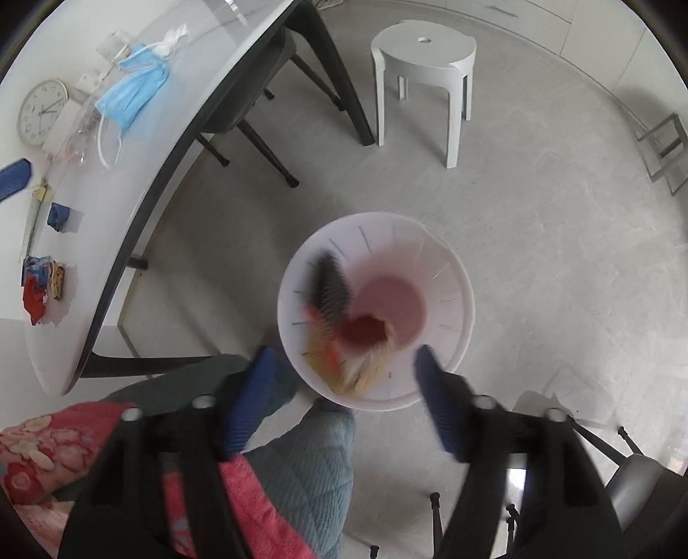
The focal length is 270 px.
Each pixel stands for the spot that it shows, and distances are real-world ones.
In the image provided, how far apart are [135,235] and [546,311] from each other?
990 mm

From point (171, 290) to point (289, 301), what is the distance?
39.94 inches

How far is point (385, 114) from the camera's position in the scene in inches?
35.53

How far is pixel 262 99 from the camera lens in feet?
3.546

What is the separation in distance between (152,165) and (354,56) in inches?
54.74

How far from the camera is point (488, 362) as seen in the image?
2.336ft

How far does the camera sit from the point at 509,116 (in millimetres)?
777

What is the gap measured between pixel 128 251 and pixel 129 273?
1396 mm

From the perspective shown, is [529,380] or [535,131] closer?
[529,380]

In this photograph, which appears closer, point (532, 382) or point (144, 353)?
point (532, 382)

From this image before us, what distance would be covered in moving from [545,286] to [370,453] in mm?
810

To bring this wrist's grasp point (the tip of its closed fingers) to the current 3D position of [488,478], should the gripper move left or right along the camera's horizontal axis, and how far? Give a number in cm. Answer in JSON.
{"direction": "right", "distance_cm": 3.6}

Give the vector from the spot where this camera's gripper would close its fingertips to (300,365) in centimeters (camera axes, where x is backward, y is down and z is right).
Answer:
(-20.2, 7.0, -5.6)

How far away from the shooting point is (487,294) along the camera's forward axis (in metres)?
0.740

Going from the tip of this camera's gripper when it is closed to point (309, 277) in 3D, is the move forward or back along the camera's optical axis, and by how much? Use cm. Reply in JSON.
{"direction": "forward", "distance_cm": 24.5}

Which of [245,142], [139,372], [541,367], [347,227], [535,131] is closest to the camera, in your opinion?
[347,227]

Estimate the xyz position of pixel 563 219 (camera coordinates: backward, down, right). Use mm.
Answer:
(-689, -230, 798)

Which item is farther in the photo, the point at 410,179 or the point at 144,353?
the point at 144,353

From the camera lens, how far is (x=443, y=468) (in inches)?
27.29

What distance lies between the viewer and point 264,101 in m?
1.074

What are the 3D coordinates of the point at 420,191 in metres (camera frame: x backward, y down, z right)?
(-0.832, -0.310, 0.260)

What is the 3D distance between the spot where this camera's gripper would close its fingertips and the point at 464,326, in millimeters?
212

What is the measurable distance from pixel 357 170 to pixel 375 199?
0.139m

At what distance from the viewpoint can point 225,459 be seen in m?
0.061

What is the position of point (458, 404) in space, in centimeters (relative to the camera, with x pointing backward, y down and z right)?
(-7.8, 4.2, 4.0)

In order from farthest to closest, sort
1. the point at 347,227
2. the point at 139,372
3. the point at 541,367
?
the point at 541,367, the point at 139,372, the point at 347,227

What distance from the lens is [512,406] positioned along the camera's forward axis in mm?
667
